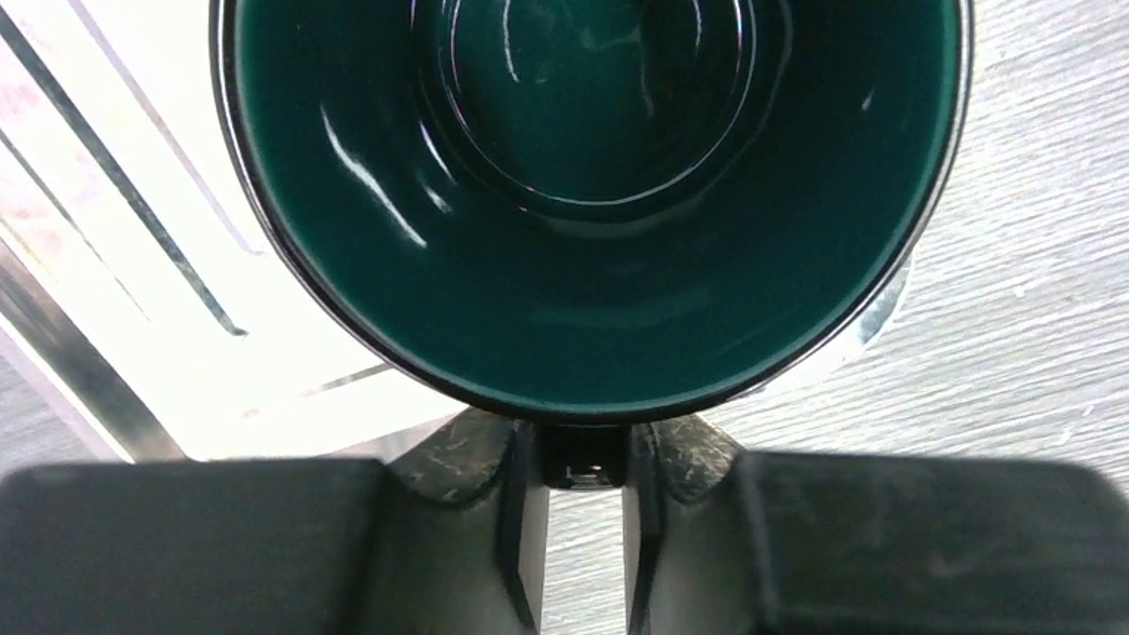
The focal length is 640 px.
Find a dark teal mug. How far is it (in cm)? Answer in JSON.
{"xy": [591, 132], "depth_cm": 15.5}
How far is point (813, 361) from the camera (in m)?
0.19
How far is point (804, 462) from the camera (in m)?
0.04
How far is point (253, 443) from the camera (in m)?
0.22
